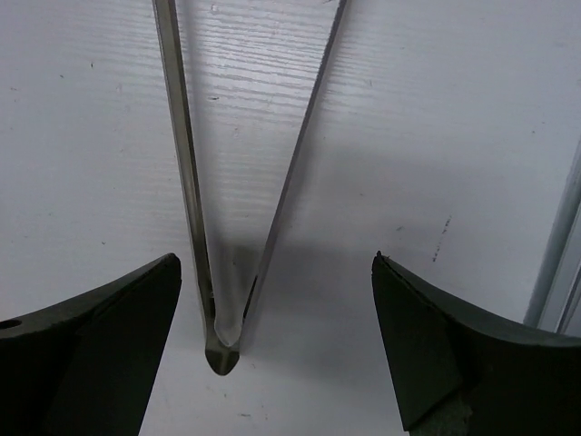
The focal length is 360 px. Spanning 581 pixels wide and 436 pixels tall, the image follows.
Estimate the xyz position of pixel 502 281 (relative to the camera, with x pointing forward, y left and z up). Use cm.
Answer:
(18.9, -11.4, -3.1)

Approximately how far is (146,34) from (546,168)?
202 mm

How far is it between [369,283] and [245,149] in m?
0.096

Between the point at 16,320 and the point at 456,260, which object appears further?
the point at 456,260

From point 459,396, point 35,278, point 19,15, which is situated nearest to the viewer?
point 459,396

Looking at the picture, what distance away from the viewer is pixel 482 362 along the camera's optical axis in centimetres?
6.6

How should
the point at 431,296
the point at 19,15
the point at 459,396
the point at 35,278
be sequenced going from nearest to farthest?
the point at 459,396, the point at 431,296, the point at 19,15, the point at 35,278

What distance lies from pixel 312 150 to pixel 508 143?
0.095 meters

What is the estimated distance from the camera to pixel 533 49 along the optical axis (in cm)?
15.8

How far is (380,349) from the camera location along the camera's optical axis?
204 millimetres

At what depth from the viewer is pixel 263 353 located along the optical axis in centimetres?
20.8

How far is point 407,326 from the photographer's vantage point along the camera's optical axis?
0.107 metres

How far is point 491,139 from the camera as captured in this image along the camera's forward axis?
0.170 meters

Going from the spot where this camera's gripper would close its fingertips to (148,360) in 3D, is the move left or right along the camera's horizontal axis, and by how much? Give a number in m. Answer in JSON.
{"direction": "left", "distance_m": 0.041}

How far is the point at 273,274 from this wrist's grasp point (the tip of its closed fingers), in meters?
0.046

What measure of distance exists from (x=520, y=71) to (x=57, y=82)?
22.0 centimetres

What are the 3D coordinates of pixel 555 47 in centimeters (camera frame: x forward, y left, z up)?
(15.8, -11.8, 7.9)

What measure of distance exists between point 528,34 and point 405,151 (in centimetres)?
7.2

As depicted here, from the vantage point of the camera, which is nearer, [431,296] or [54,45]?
[431,296]

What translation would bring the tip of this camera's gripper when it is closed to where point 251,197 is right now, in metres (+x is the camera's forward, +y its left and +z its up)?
(0.034, 0.014, 0.030)

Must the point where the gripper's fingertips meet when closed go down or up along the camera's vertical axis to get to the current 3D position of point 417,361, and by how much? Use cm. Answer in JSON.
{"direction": "down", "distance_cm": 2.2}

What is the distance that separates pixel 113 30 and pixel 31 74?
4.7 centimetres

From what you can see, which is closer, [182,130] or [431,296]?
[431,296]

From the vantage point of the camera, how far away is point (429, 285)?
0.358 feet

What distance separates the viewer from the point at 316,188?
0.180 metres

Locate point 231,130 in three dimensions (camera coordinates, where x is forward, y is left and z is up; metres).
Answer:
(0.174, 0.029, 0.046)

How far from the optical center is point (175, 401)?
22.1 cm
